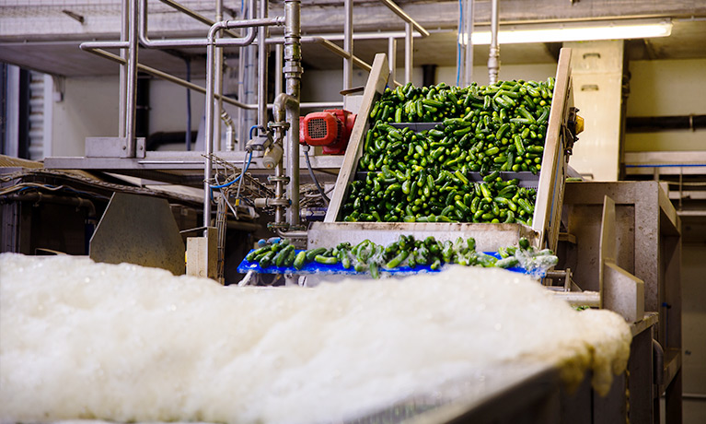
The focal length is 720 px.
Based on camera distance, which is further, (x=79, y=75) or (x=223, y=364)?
(x=79, y=75)

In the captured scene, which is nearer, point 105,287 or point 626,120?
point 105,287

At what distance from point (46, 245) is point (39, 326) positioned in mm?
3607

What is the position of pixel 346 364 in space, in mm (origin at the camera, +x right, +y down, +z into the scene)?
(-10, 244, 1156)

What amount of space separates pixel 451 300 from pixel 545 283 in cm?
227

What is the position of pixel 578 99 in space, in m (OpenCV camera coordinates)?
(2.77, -1.38, 8.86)

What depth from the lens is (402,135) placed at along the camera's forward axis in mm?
4273

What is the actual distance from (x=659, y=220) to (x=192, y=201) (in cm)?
405

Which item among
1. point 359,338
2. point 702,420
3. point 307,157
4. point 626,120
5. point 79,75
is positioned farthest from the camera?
point 79,75

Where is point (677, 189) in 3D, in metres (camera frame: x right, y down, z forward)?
(3.99, -0.28, 8.88)

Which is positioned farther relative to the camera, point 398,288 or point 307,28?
point 307,28

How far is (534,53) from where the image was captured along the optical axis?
1013cm

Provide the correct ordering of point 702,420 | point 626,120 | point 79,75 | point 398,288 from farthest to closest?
point 79,75
point 626,120
point 702,420
point 398,288

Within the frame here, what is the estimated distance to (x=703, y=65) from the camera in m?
10.0

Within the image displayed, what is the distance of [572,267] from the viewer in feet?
14.3

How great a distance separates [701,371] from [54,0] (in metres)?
9.63

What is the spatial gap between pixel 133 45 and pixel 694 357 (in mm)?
8202

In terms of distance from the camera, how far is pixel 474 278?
157cm

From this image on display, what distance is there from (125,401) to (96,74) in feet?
38.5

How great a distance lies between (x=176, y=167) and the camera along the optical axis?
5242mm

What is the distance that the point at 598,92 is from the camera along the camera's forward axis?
28.9ft

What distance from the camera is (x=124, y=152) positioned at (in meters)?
5.26

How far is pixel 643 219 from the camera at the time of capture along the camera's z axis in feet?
13.9
